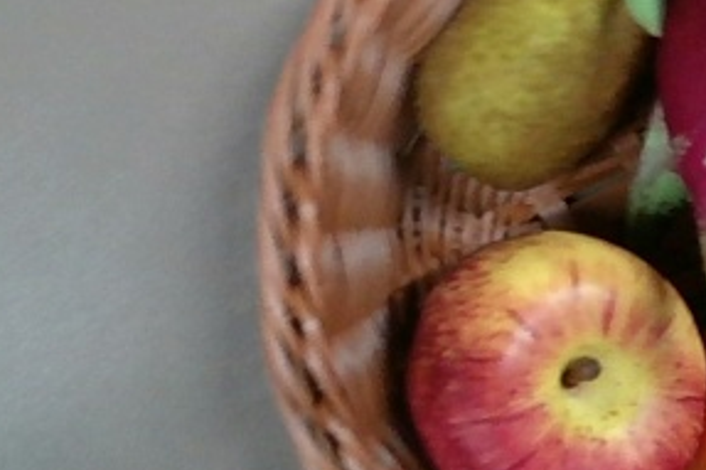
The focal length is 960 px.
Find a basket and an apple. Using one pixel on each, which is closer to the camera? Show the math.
Basket: pixel (365, 215), depth ≈ 25.3 cm
Apple: pixel (554, 362), depth ≈ 21.5 cm
Comparison: 21.5 < 25.3
Answer: apple
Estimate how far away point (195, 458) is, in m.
0.29
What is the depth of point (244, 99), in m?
0.29
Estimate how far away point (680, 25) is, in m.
0.22
